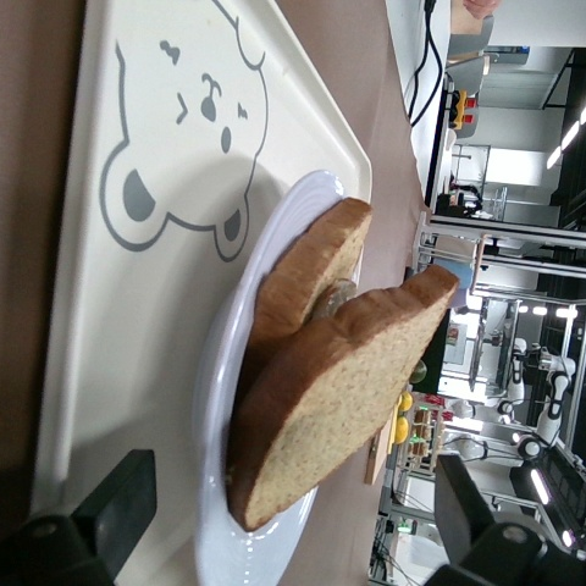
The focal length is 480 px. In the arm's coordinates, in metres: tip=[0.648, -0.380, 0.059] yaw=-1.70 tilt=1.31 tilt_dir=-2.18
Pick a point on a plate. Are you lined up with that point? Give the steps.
Plate: pixel (231, 554)
Going straight down, the gripper lands at: (222, 459)
Gap right in the image: about -0.008 m
Gap up in the image: about -0.050 m
Image right, in the arm's axes = (cos(yaw), sin(yaw)) = (cos(-1.70), sin(-1.70)) = (-0.129, -0.992)
Image up, in the arm's axes = (-sin(yaw), cos(yaw)) = (0.992, -0.129)
Move = gap right * image right + gap up * image up = -0.008 * (-0.129, -0.992) + (-0.050) * (0.992, -0.129) = (-0.049, 0.014) m
New position = tip + move = (0.648, -0.380) + (-0.049, 0.014) = (0.599, -0.366) m
Length of the move = sqrt((-0.049)^2 + 0.014^2) = 0.051 m
Lined up (within 0.02 m)? 0.051 >= 0.02, so no
